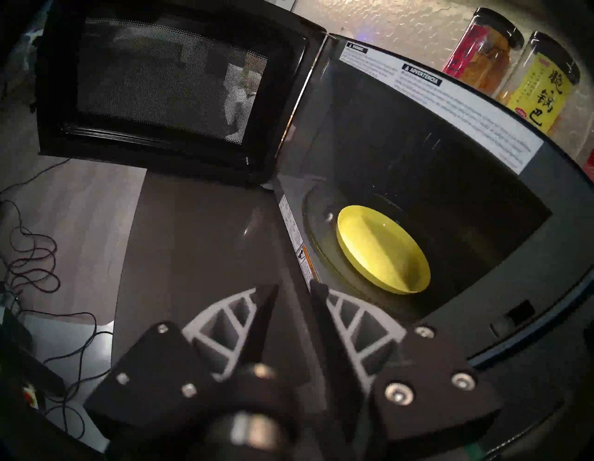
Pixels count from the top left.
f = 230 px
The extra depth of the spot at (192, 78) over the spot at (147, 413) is 0.264 m.
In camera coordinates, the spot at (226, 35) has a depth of 0.273 m.
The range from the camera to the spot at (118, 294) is 0.227 m.
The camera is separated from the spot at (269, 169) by 0.444 m.
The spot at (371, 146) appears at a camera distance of 0.476 m.
